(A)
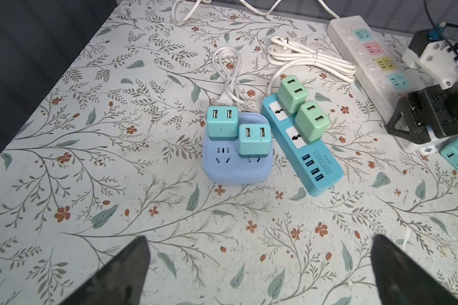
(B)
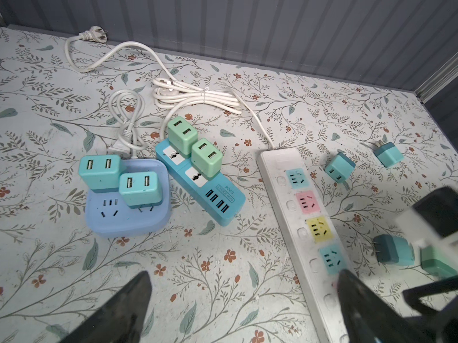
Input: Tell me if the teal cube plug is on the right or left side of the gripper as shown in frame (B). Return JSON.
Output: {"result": "left"}
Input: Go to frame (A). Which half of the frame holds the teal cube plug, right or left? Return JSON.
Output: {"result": "right"}
